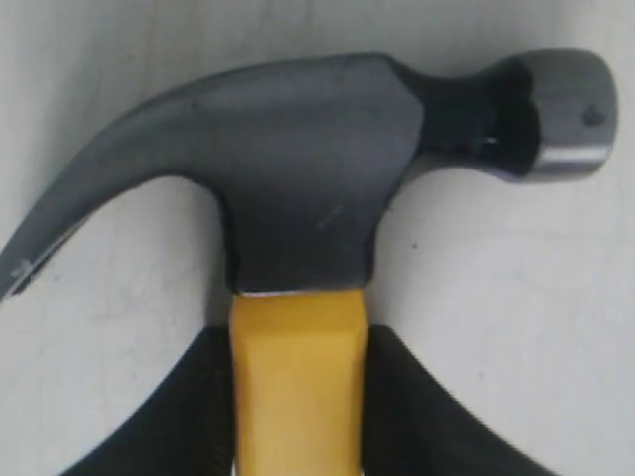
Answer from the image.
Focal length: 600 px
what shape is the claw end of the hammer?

curved and tapering

How far is the hammer at x=305, y=179 to the point at x=215, y=294?

About 4.1 centimeters, straight-line.

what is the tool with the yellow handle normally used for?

it's normally used for driving in nails and pulling them out.

how far the point at x=616, y=76 from the point at x=340, y=329

The distance is about 7.0 centimeters.

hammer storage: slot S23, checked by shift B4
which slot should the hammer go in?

slot S23

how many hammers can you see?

there is one hammer.

